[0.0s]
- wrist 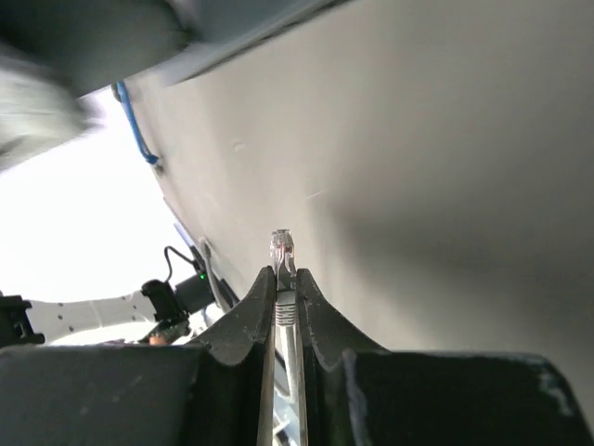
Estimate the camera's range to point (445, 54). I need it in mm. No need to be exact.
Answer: 71
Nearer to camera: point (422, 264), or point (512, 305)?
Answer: point (512, 305)
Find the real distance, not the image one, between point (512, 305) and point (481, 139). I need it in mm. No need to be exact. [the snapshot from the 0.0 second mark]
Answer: 42
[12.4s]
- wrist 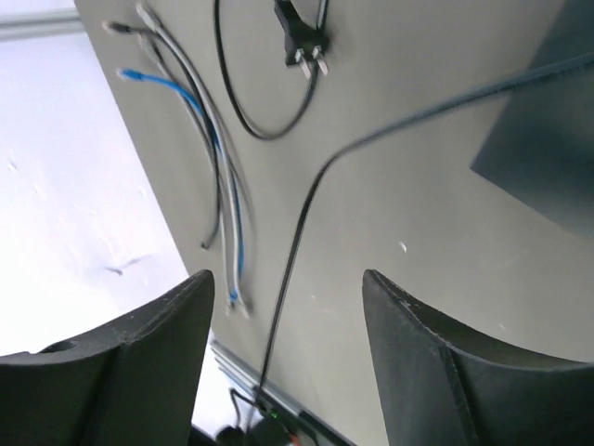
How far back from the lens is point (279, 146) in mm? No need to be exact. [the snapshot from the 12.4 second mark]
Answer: 328
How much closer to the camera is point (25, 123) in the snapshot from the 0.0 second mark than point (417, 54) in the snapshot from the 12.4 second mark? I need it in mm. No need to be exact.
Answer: 111
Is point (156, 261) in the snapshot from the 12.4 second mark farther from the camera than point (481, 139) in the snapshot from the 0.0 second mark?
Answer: yes
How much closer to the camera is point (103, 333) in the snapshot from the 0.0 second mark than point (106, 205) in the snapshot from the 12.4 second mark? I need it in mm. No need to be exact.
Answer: 188
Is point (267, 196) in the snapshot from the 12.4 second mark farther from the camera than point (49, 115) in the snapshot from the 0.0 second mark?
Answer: yes
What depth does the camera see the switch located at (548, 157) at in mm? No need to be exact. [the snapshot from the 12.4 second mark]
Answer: 168
